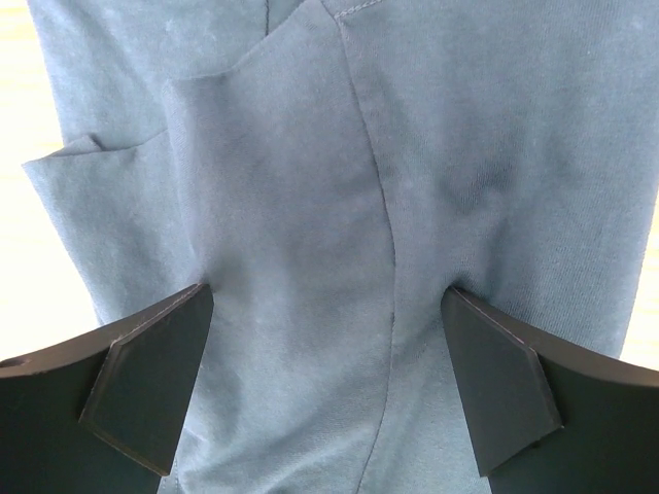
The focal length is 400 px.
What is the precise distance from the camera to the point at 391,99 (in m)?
0.135

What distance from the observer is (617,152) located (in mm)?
121

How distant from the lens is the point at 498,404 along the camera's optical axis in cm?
9.9

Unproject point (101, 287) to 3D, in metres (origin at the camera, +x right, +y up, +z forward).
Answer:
(-0.097, -0.017, 0.169)

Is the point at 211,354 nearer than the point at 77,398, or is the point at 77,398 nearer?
the point at 77,398

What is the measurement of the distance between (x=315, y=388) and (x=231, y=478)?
0.217 ft

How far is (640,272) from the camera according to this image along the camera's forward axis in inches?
5.08

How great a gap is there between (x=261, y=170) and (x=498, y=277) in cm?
9.2

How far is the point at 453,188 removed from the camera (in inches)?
5.38

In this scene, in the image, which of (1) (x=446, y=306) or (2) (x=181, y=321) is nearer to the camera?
(2) (x=181, y=321)

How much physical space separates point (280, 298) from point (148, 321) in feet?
0.190

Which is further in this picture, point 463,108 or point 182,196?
point 182,196

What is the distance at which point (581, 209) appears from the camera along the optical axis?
12.6cm

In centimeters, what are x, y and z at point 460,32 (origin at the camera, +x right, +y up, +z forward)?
(4.1, 6.8, 12.7)

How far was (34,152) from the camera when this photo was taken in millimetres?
186

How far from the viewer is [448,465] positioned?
15.8 centimetres

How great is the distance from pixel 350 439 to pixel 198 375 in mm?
69

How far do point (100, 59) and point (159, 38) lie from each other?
0.096 ft

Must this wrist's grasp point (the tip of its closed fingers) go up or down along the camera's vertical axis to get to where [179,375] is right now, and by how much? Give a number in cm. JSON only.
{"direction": "down", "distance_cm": 2.1}

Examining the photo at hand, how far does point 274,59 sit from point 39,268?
15.9cm

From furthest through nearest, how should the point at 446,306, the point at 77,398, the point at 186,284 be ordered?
the point at 186,284 → the point at 446,306 → the point at 77,398

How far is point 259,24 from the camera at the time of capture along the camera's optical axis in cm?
14.5

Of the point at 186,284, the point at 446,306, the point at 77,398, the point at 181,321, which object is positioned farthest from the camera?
the point at 186,284

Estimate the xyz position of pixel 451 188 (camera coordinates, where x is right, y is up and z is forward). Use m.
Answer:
(0.041, 0.020, 0.137)

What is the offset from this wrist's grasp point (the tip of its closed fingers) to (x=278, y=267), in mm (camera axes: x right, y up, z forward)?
(-17, 10, 2)

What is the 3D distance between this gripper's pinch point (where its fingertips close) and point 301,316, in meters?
0.013

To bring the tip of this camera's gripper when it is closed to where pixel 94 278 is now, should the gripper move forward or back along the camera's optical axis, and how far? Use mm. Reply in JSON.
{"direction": "forward", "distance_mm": 19}
